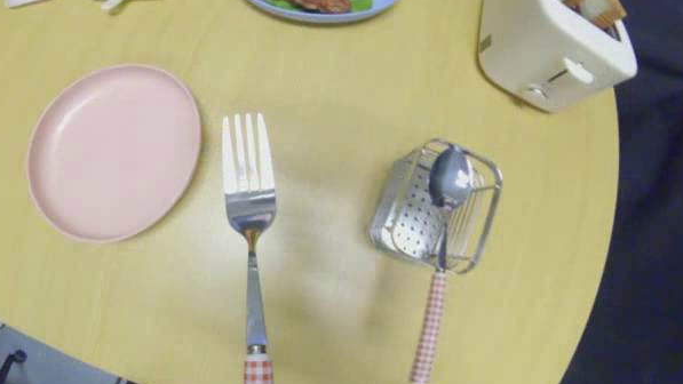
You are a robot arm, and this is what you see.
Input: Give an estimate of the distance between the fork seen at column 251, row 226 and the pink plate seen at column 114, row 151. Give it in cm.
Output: 26.9 cm
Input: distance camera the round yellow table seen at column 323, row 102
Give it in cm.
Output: 38.4 cm
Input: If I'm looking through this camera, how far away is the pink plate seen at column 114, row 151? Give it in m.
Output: 0.335 m
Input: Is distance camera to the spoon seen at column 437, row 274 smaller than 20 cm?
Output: no
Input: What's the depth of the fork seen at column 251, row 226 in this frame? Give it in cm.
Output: 16.3 cm
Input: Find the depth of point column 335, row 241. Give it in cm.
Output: 35.6 cm
